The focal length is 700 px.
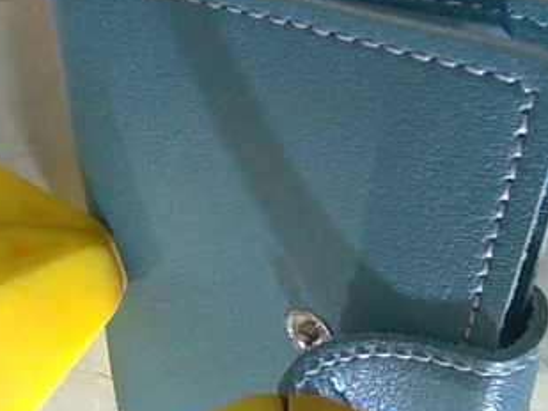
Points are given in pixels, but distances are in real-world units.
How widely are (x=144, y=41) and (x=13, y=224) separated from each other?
0.043 metres

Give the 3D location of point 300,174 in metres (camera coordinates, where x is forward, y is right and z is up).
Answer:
(0.092, 0.003, 0.004)

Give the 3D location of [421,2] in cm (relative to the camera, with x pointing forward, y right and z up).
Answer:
(8.4, 1.8, 2.5)

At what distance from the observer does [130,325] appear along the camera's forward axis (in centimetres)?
13.4

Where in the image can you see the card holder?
(302,190)

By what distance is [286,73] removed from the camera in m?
0.084

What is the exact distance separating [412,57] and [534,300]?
41 millimetres

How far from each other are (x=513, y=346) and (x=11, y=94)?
0.108m

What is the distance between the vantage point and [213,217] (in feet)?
0.345

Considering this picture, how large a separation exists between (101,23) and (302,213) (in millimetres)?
38

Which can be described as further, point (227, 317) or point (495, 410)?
point (227, 317)

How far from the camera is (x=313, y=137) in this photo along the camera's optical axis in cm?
8.7

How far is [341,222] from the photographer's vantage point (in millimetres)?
92

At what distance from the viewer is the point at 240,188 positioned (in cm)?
9.9

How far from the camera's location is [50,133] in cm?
14.3

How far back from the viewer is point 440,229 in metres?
0.084

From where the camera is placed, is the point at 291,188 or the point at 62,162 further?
the point at 62,162

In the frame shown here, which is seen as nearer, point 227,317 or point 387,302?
point 387,302
